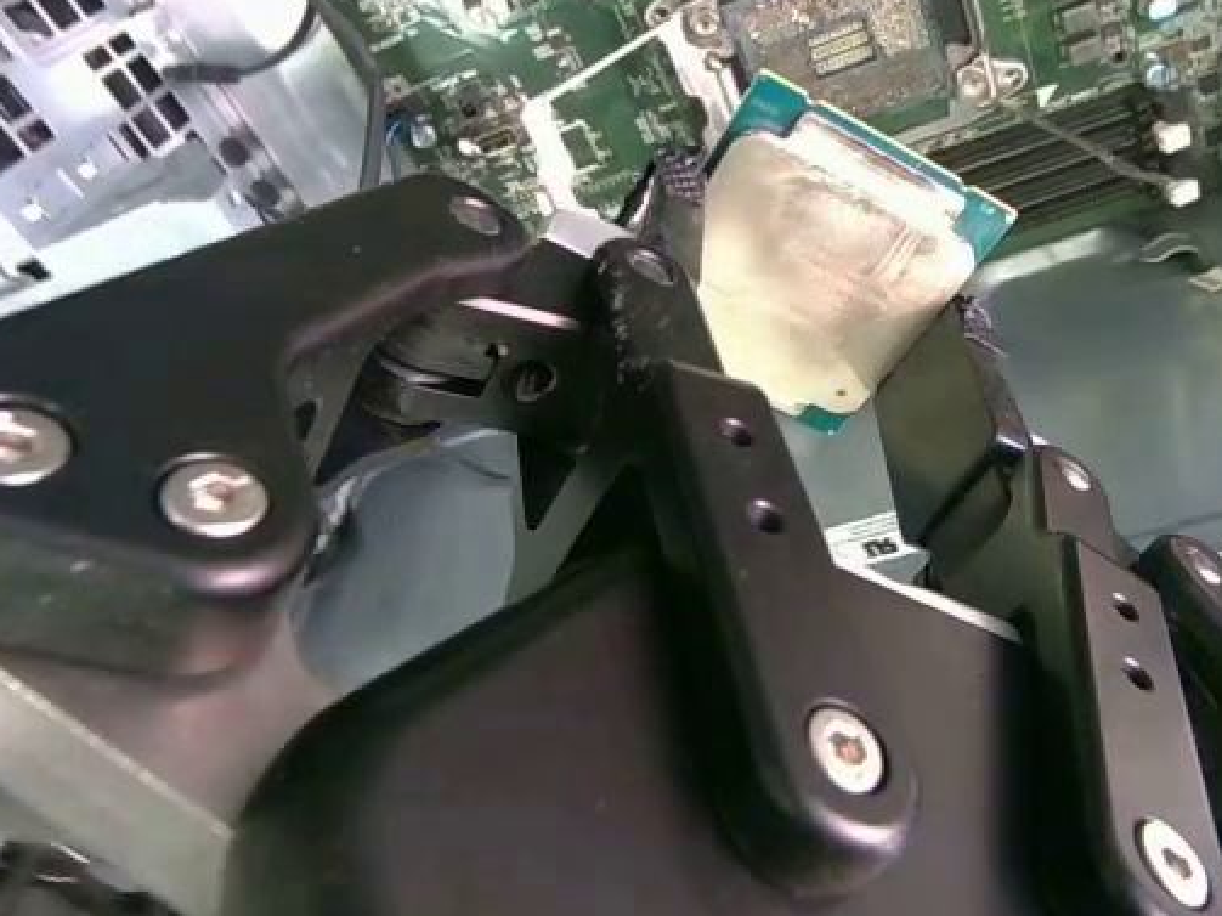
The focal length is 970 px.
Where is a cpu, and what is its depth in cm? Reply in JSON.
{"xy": [836, 278], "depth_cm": 14.7}
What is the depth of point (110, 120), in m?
0.281
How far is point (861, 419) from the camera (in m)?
0.300
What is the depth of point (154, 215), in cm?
23.7
